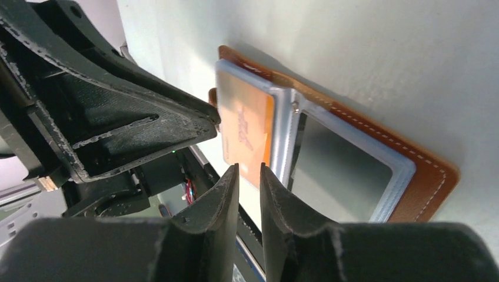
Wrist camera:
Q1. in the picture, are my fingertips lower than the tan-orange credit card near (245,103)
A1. Yes.

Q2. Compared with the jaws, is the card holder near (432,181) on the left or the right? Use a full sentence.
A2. Measured against the claw, the card holder near (432,181) lies right.

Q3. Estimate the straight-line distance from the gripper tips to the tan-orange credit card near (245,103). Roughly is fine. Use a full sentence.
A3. The distance from the fingertips to the tan-orange credit card near (245,103) is 5 cm.

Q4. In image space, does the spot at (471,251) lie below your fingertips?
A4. Yes.

